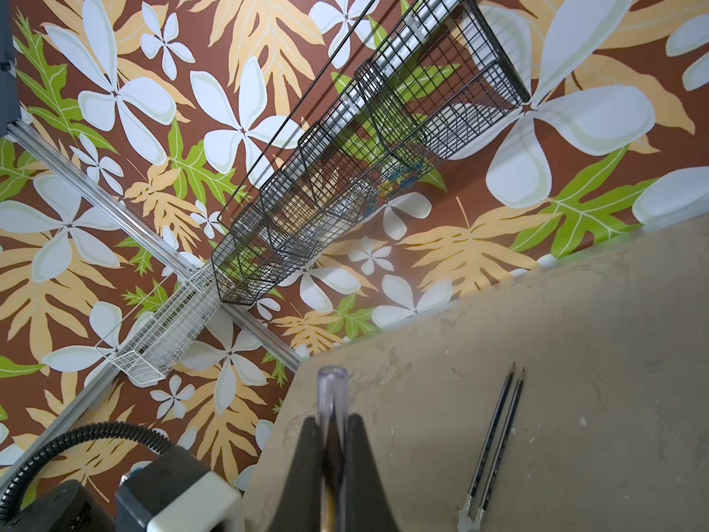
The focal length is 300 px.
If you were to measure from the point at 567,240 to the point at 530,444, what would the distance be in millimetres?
305

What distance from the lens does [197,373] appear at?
766 mm

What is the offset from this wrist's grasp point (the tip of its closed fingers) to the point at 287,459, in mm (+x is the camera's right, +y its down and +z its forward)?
(-144, 351, 561)

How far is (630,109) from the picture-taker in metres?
0.392

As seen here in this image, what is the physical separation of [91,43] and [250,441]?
35.18 inches

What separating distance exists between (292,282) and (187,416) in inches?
16.07

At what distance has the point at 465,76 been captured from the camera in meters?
0.405

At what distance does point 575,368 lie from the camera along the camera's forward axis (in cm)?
38.1

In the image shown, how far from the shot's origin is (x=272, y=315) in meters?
0.877

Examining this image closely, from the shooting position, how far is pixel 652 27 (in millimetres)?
346

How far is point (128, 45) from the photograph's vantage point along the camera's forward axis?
1.548 feet

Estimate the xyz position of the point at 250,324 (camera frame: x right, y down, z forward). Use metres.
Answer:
(-0.328, 0.171, 0.903)

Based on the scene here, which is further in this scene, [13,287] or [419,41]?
[13,287]

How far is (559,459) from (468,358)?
0.173 m

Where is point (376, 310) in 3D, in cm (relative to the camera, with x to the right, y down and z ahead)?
(5.1, 10.0, 73.6)

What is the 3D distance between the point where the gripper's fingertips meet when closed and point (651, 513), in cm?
33.6

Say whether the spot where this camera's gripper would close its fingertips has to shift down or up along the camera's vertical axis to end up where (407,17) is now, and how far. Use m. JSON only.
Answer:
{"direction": "up", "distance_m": 0.316}

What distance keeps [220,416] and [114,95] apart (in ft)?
2.398

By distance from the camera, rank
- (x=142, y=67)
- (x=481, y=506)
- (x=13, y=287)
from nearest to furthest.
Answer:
(x=481, y=506)
(x=142, y=67)
(x=13, y=287)

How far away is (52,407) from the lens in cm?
54.6

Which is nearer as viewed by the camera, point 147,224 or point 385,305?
point 385,305

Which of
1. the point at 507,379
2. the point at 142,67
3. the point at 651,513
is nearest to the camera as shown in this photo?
the point at 651,513

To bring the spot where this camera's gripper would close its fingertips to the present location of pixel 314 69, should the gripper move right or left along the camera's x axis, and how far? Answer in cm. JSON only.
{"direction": "left", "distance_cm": 5.2}

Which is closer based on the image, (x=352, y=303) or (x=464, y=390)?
(x=464, y=390)

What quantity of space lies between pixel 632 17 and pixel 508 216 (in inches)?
9.53

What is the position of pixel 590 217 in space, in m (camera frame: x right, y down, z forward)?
(0.349, -0.067, 0.480)

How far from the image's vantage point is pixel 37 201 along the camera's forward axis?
0.645m
